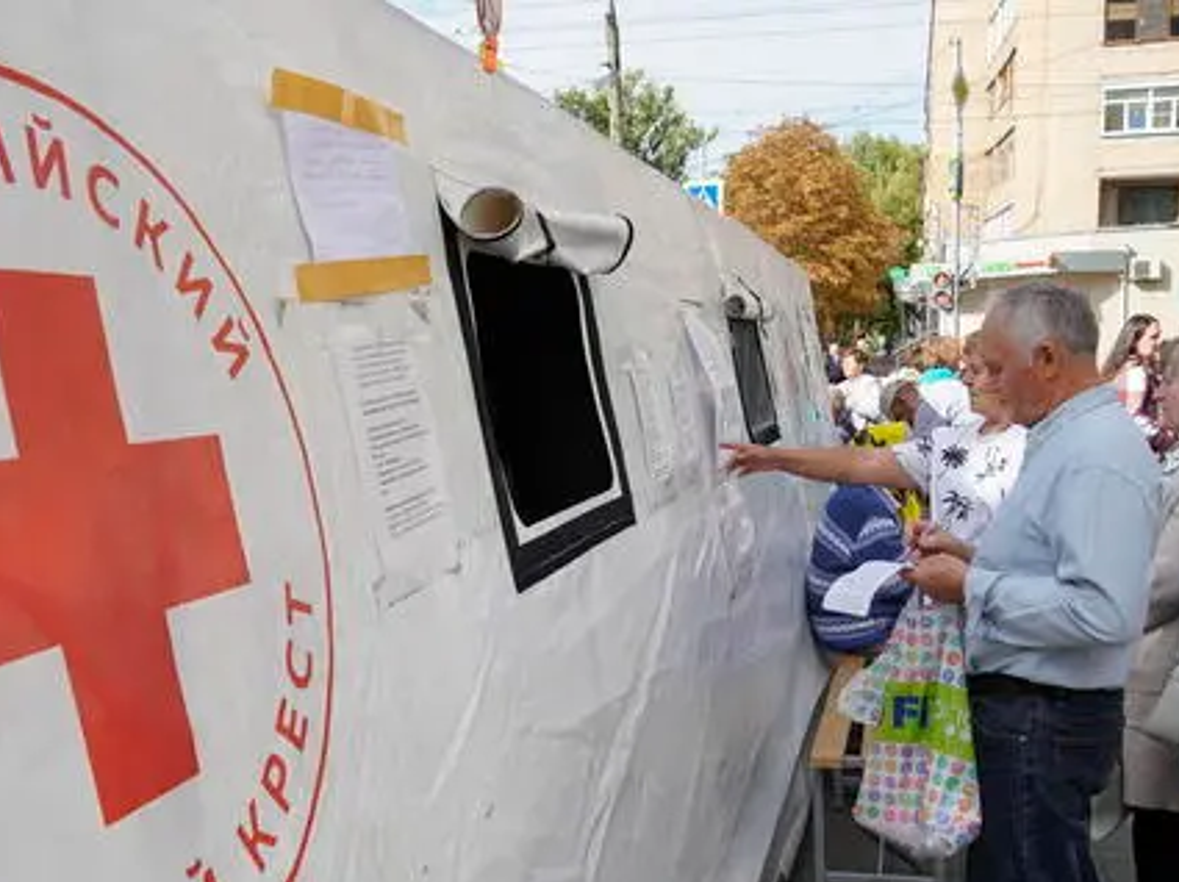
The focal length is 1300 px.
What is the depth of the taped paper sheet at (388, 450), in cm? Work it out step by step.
Edge pixels: (369, 328), (417, 594)
Physical size ≈ 35.5 cm
Apparent size = √((417 - 369)² + (594 - 328)²) = 270 px
Distance = focal length × physical size / apparent size = 1300 × 35.5 / 270 = 170.9 cm
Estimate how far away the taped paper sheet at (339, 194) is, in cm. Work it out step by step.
Edge pixels: (314, 116), (341, 260)
Physical size ≈ 18.9 cm
Apparent size = √((341 - 314)² + (260 - 116)²) = 147 px
Distance = focal length × physical size / apparent size = 1300 × 18.9 / 147 = 167.1 cm
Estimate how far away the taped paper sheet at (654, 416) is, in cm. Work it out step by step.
Edge pixels: (638, 349), (666, 481)
Physical size ≈ 31.9 cm
Apparent size = √((666 - 638)² + (481 - 349)²) = 135 px
Distance = focal length × physical size / apparent size = 1300 × 31.9 / 135 = 307.2 cm
